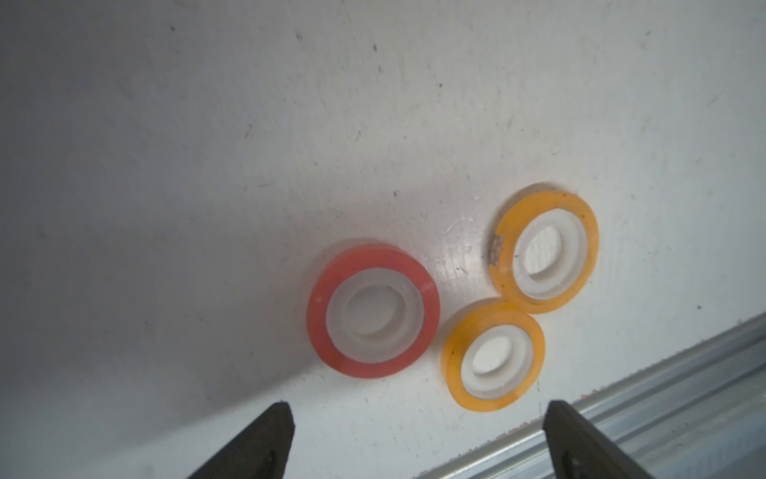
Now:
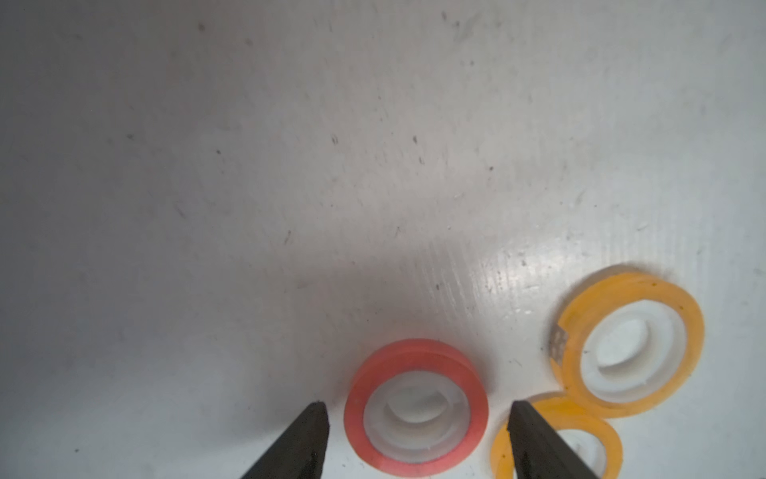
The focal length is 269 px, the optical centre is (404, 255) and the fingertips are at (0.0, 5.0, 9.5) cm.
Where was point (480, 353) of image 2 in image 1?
[431, 257]
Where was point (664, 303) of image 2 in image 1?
[571, 212]
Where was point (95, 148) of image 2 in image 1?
out of view
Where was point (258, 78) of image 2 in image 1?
out of view
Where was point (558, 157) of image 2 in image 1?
[493, 83]
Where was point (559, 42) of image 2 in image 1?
out of view
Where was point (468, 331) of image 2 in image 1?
[422, 237]
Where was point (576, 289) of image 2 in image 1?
[508, 203]
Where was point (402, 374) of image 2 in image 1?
[363, 271]
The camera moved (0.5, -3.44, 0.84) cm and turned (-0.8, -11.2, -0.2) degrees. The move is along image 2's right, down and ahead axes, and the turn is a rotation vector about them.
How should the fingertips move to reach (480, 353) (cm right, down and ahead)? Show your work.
In image 1: (431, 257)
Lens distortion: small
With the camera's turn undone = (431, 257) rotated by (0.8, 11.2, 0.2) degrees = (486, 253)
Shift in y = 253 - 353 = -100 px
Pixels from centre = 253 - 255 = -2 px
Depth = (focal length * move down - pixels from centre * move ahead) / shift = (269 * (-3.44) - (-2) * 0.84) / (-100) = (-925.36 - (-1.68)) / (-100) = -923.68 / (-100) = 9.2 cm
Right of the camera ≈ 2.6 cm
Down from the camera ≈ 3.1 cm
Offset = (right, down, depth) - fingertips = (2.6, 3.1, 9.2) - (0.0, 5.0, 9.5) = (2.6, -1.9, -0.3) cm
If I closed now, would that point be between the fingertips? no
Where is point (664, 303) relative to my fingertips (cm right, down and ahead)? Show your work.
In image 1: (571, 212)
Lens distortion: small
With the camera's turn undone = (571, 212) rotated by (0.8, 11.2, 0.2) degrees = (656, 202)
Shift in y = 202 - 303 = -101 px
Pixels from centre = 202 - 255 = -53 px
Depth = (focal length * move down - pixels from centre * move ahead) / shift = (269 * (-3.44) - (-53) * 0.84) / (-101) = (-925.36 - (-44.52)) / (-101) = -880.84 / (-101) = 8.7 cm
Right of the camera ≈ 8.4 cm
Down from the camera ≈ 1.4 cm
Offset = (right, down, depth) - fingertips = (8.4, 1.4, 8.7) - (0.0, 5.0, 9.5) = (8.4, -3.6, -0.8) cm
If I closed now, would that point be between the fingertips? no
